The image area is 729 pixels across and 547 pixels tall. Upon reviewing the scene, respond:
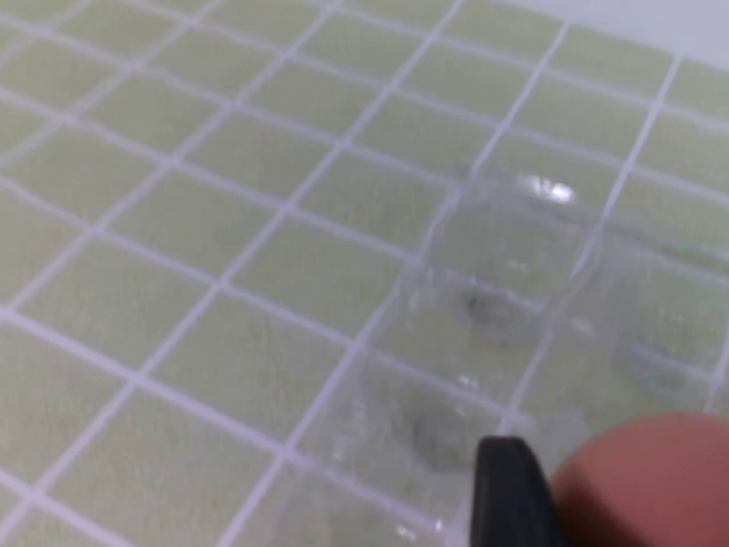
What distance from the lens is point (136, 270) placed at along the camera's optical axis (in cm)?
24.9

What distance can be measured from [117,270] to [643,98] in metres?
0.213

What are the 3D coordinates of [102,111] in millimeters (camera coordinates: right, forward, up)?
(-98, 296, 61)

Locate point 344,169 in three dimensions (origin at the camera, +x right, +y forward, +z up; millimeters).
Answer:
(-7, 284, 38)

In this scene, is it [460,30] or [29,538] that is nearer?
[29,538]

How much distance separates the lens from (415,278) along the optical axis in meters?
0.252

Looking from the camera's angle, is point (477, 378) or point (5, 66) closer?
point (477, 378)

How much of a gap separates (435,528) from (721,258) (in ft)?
0.462

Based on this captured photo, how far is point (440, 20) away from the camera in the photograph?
1.128ft

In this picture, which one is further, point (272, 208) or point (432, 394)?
point (272, 208)

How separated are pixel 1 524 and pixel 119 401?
0.042 m

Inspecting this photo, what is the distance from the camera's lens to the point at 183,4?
34.0 centimetres

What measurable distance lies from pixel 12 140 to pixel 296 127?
0.335ft

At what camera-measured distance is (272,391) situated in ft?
0.731

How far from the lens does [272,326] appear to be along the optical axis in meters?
0.237

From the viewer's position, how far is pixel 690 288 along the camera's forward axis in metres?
0.258

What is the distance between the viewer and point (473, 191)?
280mm
